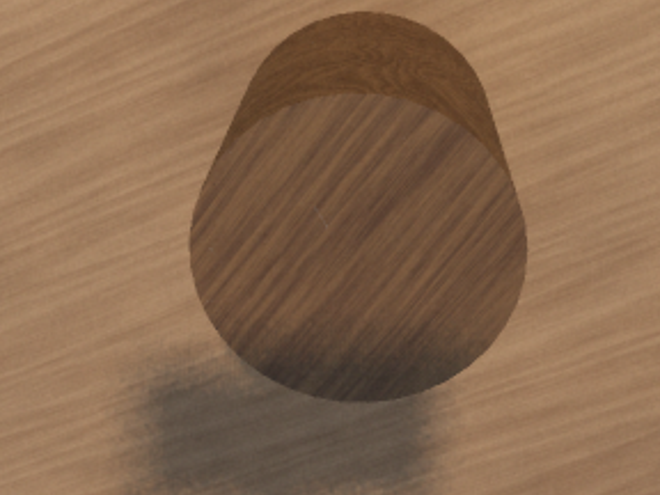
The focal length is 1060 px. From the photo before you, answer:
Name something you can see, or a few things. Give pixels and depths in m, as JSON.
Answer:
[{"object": "cylinder", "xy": [360, 214], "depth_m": 0.189}]

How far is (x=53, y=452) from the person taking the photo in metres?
0.298

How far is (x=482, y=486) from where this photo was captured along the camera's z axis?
0.296 m

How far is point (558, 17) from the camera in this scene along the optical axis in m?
0.243

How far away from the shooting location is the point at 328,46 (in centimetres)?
21.5

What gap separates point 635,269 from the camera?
0.875 feet

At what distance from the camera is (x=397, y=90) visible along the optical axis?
7.28 inches

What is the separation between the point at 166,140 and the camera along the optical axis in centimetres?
26.0
